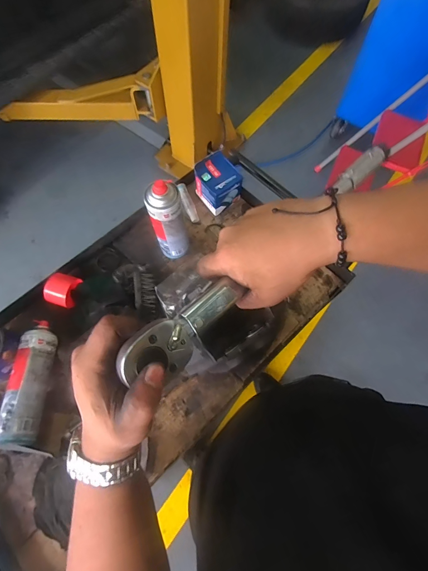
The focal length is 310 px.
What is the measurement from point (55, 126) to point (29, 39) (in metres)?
0.494

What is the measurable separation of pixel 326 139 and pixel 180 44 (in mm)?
1109

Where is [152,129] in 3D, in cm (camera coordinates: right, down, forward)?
(-37.9, -95.8, 192.3)

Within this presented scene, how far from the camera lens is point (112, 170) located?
1.960m

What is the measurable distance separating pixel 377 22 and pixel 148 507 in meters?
2.028

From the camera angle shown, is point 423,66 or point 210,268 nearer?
point 210,268

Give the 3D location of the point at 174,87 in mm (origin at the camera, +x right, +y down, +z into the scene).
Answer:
(-189, -935, 1480)

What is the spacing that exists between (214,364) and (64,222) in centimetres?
155.3

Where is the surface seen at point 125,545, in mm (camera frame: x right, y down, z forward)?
(-77, 226, 272)

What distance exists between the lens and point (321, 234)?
25.6 centimetres

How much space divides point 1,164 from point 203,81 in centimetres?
126.4

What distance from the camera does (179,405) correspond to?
1.996ft

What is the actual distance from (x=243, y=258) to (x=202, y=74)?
1.659m

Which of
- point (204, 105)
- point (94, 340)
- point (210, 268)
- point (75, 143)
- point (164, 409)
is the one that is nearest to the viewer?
point (94, 340)

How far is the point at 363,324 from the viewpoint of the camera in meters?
1.404

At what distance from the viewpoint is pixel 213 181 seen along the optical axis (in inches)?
27.90

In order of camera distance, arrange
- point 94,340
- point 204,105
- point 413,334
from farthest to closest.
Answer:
point 204,105, point 413,334, point 94,340

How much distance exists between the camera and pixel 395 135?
4.799 ft

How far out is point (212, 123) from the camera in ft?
5.762

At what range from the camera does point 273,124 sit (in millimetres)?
2173

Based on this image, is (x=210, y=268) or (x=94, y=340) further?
(x=210, y=268)

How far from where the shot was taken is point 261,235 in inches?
10.51

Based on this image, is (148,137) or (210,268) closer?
(210,268)
